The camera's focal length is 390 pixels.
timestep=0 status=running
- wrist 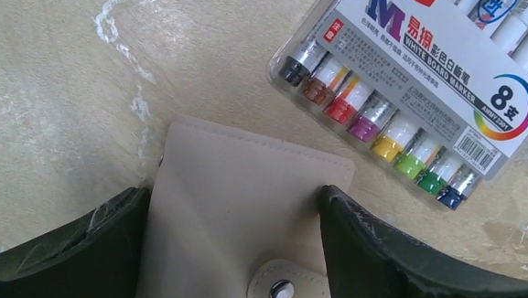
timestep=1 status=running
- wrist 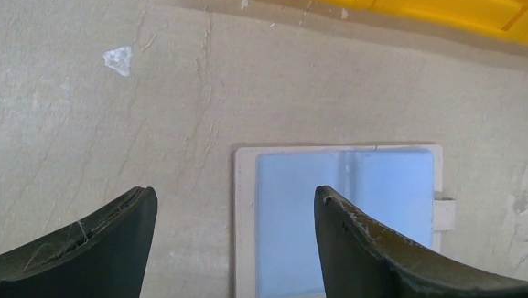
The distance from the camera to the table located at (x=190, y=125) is 0.239 meters.
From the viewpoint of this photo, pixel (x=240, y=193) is 0.250 meters away.
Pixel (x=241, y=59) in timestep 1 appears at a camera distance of 0.246 meters.
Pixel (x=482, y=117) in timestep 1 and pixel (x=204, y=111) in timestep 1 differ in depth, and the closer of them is pixel (x=204, y=111) in timestep 1.
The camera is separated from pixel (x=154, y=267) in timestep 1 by 0.238 meters.
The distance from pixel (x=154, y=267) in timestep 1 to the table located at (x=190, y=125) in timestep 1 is 0.088 meters.
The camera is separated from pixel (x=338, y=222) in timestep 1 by 0.109 meters.
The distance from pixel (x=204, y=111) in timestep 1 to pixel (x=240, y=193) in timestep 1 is 0.056 meters.
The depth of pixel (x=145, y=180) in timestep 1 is 0.233 meters.
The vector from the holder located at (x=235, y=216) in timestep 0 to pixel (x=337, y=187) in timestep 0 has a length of 0.039 meters.
